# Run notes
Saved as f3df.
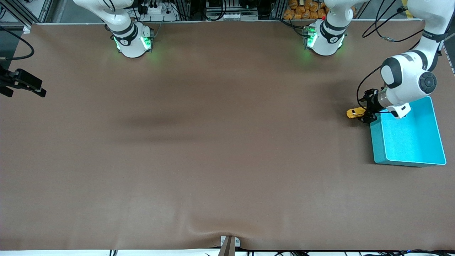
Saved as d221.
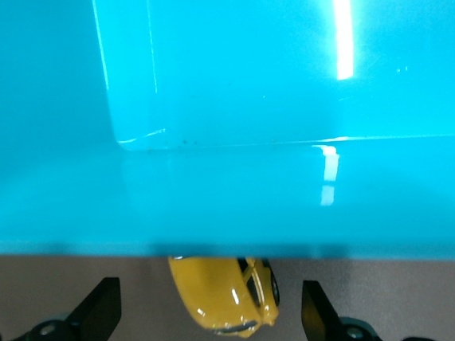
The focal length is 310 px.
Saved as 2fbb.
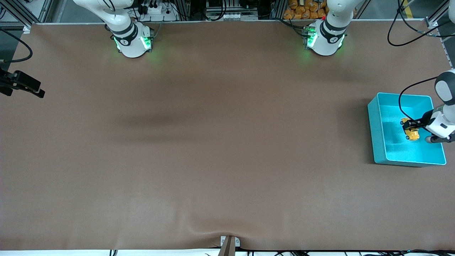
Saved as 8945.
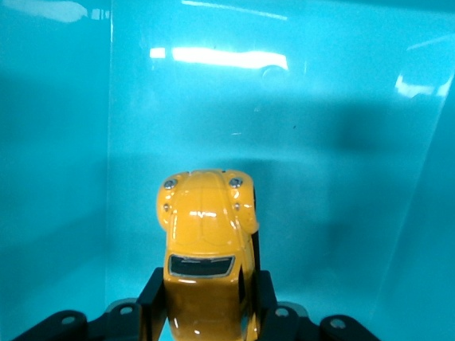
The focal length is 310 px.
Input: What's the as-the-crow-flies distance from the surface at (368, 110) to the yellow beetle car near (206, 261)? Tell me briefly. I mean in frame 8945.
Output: That's roughly 5.8 inches.
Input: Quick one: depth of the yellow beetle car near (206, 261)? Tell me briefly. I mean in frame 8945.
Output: 5.1 inches or so.
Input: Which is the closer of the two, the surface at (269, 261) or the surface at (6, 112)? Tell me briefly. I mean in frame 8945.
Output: Looks like the surface at (6, 112).
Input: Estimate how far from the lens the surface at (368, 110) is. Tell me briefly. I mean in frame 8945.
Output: Maybe 7.9 inches.
